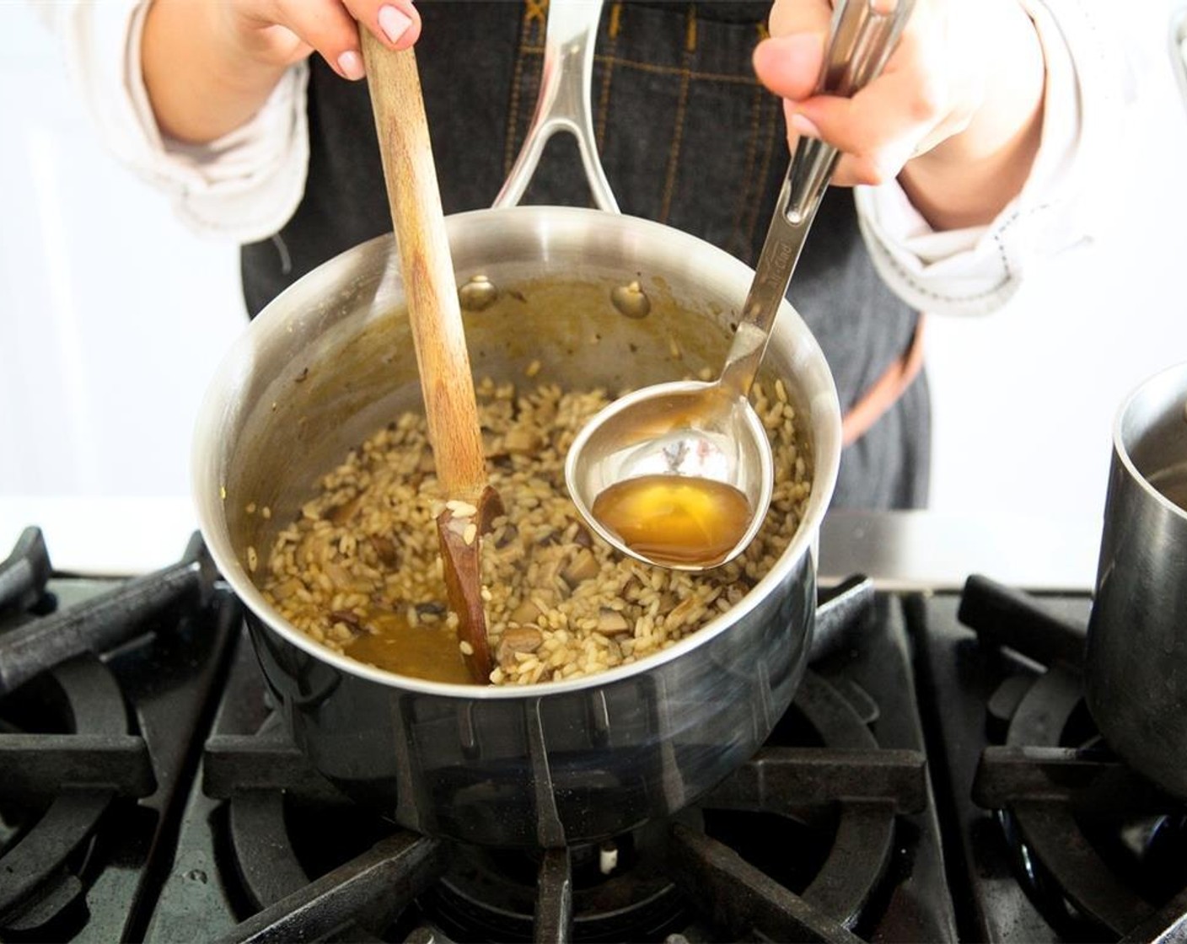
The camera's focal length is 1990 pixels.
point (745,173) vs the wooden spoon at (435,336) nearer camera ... the wooden spoon at (435,336)
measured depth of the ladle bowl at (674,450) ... 733 millimeters
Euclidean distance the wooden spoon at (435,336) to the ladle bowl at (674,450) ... 107 millimeters
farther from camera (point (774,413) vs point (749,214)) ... point (749,214)
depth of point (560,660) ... 684 millimeters
